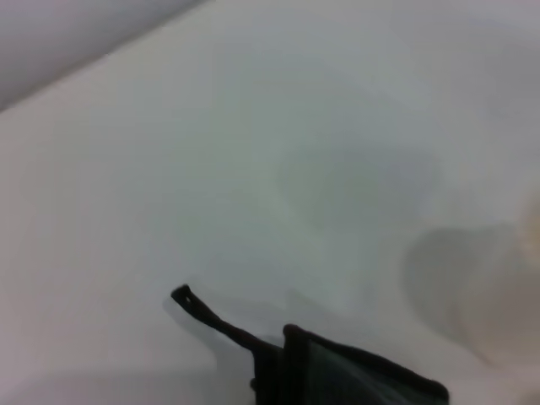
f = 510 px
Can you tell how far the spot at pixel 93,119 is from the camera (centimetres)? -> 30.6
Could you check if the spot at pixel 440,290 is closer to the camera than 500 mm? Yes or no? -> yes
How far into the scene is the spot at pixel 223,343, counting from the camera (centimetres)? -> 24.1
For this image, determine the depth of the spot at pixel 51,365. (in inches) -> 8.8
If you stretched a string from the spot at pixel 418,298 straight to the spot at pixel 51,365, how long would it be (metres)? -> 0.179
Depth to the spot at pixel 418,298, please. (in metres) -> 0.269
